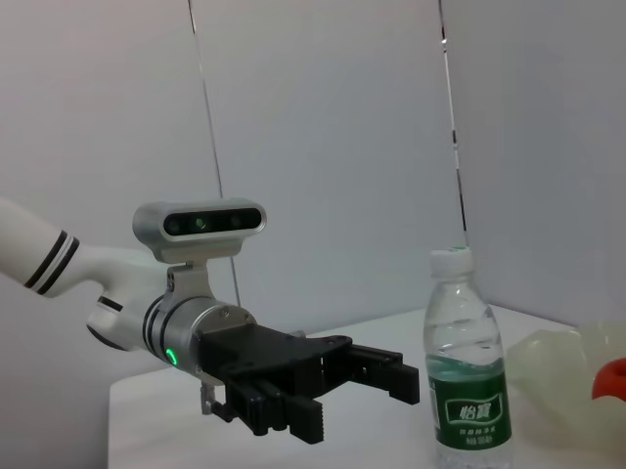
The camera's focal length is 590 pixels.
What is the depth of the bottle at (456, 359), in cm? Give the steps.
Real size ≈ 5.8 cm
Endpoints: (427, 363), (503, 355)
Apparent size = √((503 − 427)² + (363 − 355)²) = 76 px
Distance = focal length × real size / apparent size = 590 × 5.8 / 76 = 45.0 cm
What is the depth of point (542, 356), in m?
0.591
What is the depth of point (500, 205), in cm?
92.4
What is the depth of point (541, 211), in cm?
83.3
